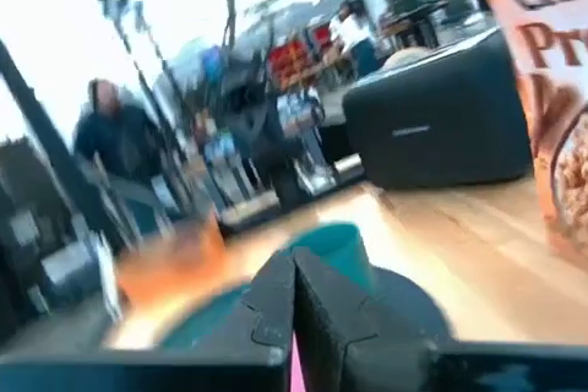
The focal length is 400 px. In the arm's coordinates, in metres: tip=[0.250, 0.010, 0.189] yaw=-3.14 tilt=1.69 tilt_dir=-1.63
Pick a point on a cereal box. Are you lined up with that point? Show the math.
Cereal box: at (582, 116)
Spot straight below the gripper: below the image
Gap right in the image ≈ 0.213 m
Gap up in the image ≈ 0.178 m
Image right, in the arm's axes = (cos(yaw), sin(yaw)) = (cos(-3.14), sin(-3.14)) = (-1.000, -0.002)
Image up, in the arm's axes = (-sin(yaw), cos(yaw)) = (0.002, -1.000)
Move = gap right × image right + gap up × image up = 0.213 × (-1.000, -0.002) + 0.178 × (0.002, -1.000) = (-0.213, -0.178) m
Target = tip + move = (0.250, 0.010) + (-0.213, -0.178) = (0.037, -0.168) m
Distance to move = √((-0.213)² + (-0.178)²) = 0.278 m
Lined up (within 0.02 m)? 0.278 ≥ 0.02, so no
